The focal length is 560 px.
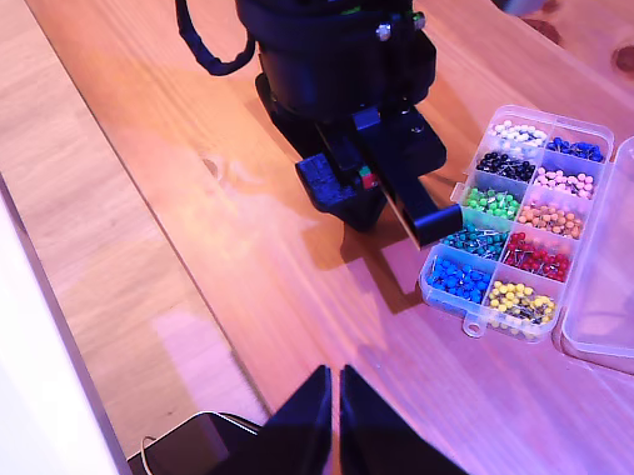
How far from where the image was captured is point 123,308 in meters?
1.240

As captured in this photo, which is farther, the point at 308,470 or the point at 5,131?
the point at 5,131

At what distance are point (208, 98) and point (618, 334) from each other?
0.283 m

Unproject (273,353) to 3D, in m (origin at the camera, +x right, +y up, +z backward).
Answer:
(-0.022, -0.057, -0.279)

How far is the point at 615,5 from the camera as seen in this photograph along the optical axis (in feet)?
1.241

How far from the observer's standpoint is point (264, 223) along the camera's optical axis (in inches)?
12.71

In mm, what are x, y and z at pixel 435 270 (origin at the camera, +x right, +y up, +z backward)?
(59, -17, -281)

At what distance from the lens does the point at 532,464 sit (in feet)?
0.770

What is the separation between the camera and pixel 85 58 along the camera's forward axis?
42.8 centimetres

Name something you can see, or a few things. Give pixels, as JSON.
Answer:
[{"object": "clear box", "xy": [529, 231]}]

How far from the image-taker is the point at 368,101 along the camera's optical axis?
217 millimetres

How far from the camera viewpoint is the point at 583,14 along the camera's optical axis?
378 millimetres

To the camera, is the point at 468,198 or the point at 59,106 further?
the point at 59,106

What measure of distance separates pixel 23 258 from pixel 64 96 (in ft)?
4.833

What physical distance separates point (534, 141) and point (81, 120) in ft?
4.874

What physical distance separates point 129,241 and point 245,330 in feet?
3.665

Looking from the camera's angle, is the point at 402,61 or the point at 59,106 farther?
the point at 59,106

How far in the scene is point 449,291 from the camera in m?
0.276
